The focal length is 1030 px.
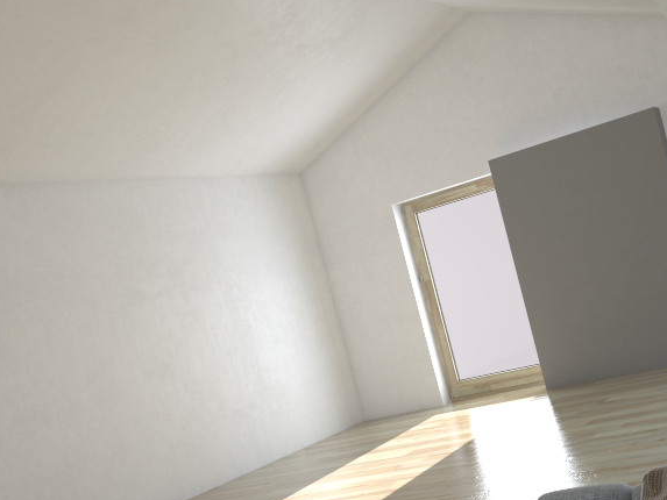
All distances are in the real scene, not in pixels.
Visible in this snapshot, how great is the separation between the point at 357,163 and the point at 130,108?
3.40 m

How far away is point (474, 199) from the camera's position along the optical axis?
34.3 feet

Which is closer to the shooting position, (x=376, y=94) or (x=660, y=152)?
(x=660, y=152)

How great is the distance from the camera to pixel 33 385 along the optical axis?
7614 mm

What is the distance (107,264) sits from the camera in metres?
8.56

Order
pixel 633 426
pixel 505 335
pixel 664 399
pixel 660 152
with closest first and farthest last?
pixel 633 426 < pixel 664 399 < pixel 660 152 < pixel 505 335

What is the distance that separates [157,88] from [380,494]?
3541mm

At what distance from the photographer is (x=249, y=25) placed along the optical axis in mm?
7949

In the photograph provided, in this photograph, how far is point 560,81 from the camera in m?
9.69

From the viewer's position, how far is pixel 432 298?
10.8m

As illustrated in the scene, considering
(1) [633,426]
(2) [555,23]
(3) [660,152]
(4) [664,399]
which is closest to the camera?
(1) [633,426]

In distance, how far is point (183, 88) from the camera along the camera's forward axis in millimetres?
8217

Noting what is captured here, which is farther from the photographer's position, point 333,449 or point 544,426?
point 333,449

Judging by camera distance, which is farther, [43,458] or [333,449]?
[333,449]

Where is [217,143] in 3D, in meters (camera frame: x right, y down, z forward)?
(-1.04, -0.95, 9.43)

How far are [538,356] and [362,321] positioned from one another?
7.02ft

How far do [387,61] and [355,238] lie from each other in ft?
6.47

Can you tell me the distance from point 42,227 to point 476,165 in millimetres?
4259

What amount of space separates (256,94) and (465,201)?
103 inches

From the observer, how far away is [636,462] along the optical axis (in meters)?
5.48

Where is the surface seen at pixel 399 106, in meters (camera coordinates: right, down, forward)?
(0.68, -1.45, 10.60)

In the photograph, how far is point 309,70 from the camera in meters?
9.20

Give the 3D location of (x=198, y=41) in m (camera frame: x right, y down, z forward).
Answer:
(-0.98, -1.51, 7.73)
